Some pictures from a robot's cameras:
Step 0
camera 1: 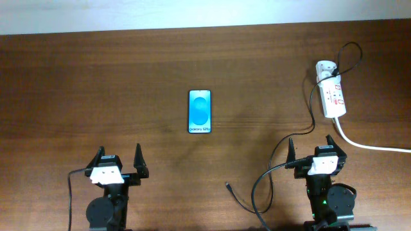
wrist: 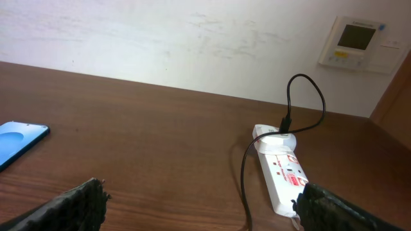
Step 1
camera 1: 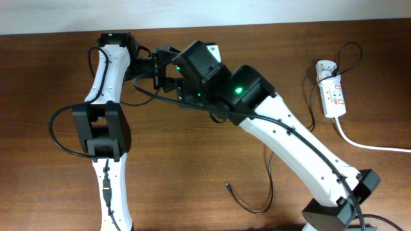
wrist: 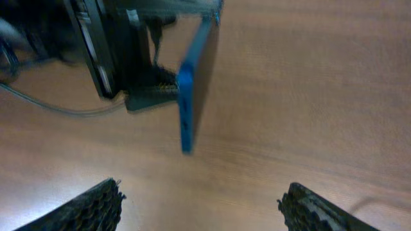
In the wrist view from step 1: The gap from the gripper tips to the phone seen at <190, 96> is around 52 mm.
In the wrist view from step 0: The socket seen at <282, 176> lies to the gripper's right.
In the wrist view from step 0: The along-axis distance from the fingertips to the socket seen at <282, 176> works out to 182 mm.
